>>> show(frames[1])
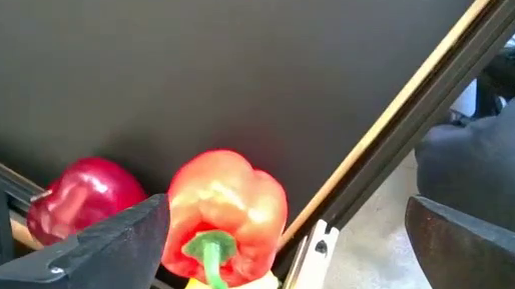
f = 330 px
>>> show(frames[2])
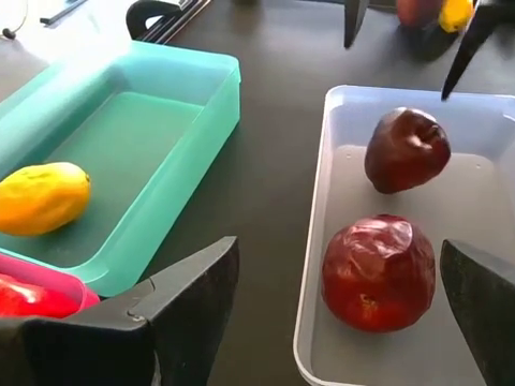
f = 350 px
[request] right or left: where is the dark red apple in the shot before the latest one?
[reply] left
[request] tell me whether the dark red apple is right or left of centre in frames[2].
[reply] right
